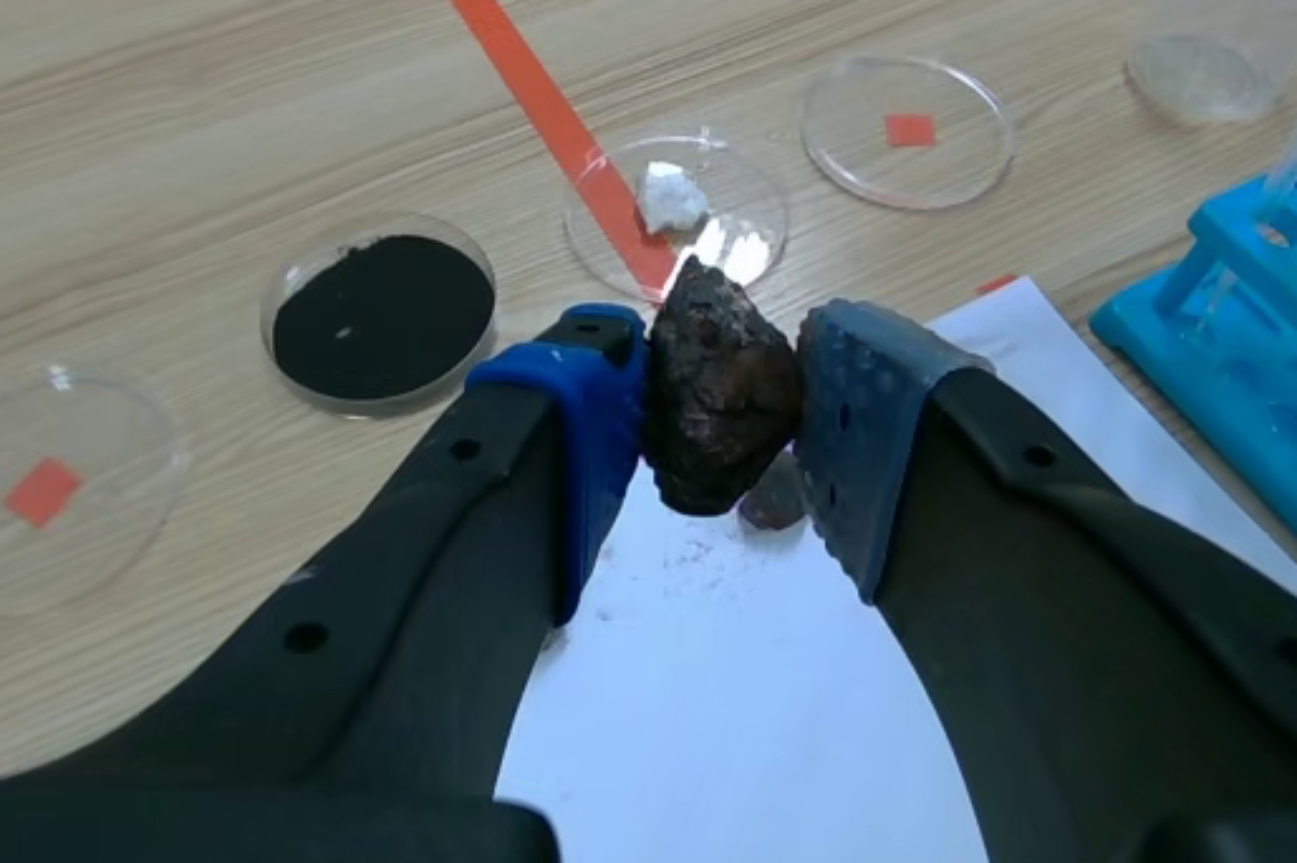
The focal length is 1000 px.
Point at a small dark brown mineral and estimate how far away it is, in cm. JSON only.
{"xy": [720, 374], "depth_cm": 13.0}
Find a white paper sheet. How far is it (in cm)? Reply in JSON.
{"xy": [733, 753], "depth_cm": 29.1}
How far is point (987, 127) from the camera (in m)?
0.44
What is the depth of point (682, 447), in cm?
13.5
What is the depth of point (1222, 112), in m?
0.44
